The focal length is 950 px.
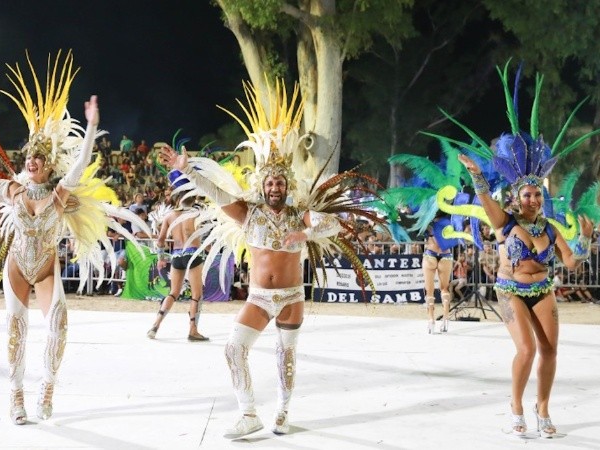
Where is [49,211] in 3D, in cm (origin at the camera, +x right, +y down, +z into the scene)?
(-176, -10, 661)

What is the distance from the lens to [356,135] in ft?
93.8

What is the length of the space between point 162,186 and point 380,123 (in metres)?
10.7

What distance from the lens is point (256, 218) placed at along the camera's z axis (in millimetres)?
6510

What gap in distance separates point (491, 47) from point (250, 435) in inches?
936

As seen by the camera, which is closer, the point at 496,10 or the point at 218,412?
the point at 218,412

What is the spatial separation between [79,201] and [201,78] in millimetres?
22801

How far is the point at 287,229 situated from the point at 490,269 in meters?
8.91

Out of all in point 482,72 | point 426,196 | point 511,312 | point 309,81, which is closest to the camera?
point 511,312

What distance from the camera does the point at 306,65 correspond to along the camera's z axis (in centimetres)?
2120

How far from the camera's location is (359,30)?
783 inches

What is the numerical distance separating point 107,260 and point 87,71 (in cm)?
1489

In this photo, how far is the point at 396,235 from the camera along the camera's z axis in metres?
13.5

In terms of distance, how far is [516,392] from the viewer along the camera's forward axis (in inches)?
251

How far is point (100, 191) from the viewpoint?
7526mm

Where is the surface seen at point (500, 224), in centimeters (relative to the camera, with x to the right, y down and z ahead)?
(135, 0, 640)

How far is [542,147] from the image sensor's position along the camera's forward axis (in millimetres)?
6635

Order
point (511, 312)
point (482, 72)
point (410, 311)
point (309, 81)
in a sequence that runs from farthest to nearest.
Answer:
point (482, 72) → point (309, 81) → point (410, 311) → point (511, 312)

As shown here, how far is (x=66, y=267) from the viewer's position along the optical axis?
48.7 ft

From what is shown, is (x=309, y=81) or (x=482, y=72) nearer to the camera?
(x=309, y=81)

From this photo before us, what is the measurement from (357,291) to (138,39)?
1696 centimetres

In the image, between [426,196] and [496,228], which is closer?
[496,228]

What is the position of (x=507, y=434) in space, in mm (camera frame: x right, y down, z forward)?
(1406, 1421, 6455)
